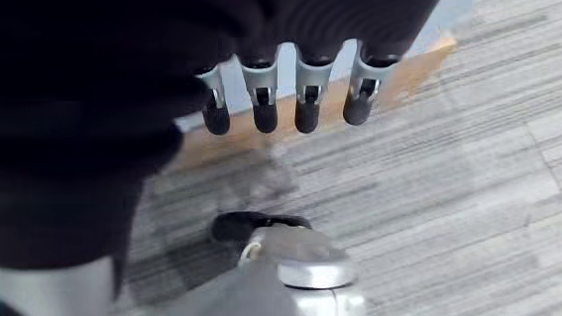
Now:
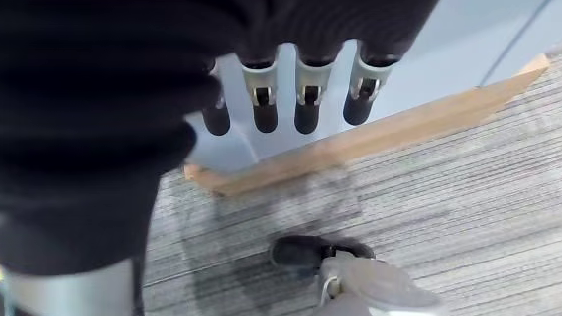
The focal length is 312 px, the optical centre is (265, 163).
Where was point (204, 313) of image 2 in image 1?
[139, 296]
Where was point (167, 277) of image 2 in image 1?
hidden
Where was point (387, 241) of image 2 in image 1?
[322, 213]
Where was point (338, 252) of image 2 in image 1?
[275, 224]
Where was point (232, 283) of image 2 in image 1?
[168, 264]
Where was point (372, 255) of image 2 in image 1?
[308, 226]
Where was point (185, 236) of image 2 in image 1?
hidden
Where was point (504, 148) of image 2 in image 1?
[423, 125]
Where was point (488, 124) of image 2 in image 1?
[410, 103]
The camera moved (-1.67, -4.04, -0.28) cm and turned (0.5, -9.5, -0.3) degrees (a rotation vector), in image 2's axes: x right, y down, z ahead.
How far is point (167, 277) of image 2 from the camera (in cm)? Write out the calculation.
Same point in image 1: hidden, so can't triangulate
Depth ≈ 62.9 cm
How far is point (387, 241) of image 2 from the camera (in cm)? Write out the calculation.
Same point in image 1: (322, 213)
Lens distortion: small
Corrected for the turn = (322, 213) rotated by (-0.5, 9.5, 0.3) degrees = (377, 219)
Shift in y = 219 − 241 = -22 px
Pixels from centre = 219 − 163 = 56 px
Depth = (focal length × move down − pixels from centre × move ahead) / shift = (312 × (-4.04) − 56 × (-0.28)) / (-22) = (-1260.48 − (-15.68)) / (-22) = -1244.8 / (-22) = 56.6 cm
